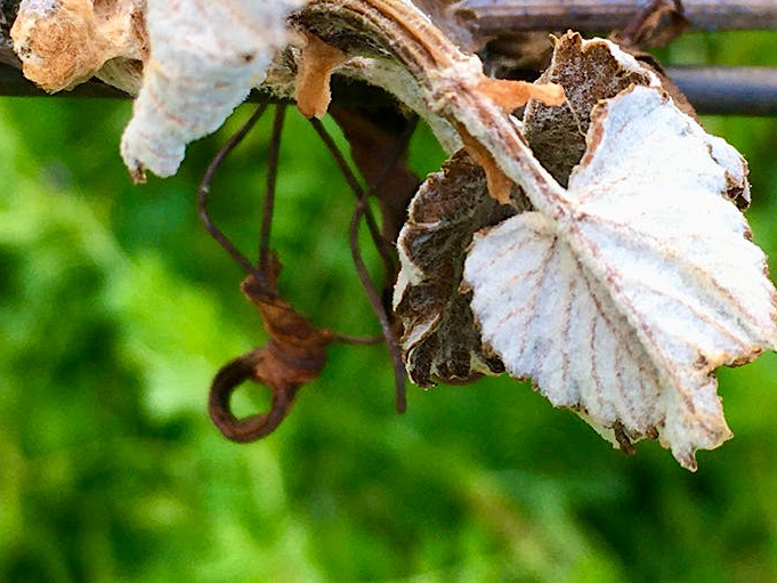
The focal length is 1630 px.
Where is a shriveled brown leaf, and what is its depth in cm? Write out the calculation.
Location: (483, 209)
Edges: (405, 351), (624, 51)
Size in pixels = √((624 − 405)² + (351 − 51)²) = 371 px
Actual size ≈ 2.8 cm
Distance from the camera = focal length × actual size ÷ size in pixels = 1630 × 2.8 ÷ 371 = 12.3 cm
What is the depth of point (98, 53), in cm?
12.0
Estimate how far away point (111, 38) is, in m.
0.120
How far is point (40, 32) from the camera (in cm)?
12.0
